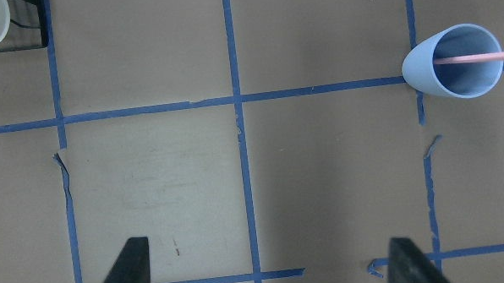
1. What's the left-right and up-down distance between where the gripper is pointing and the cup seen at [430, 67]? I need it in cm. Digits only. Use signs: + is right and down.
(19.4, -7.0)
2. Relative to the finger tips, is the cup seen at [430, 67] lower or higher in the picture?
higher
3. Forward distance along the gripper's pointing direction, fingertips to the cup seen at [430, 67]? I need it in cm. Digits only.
27.0
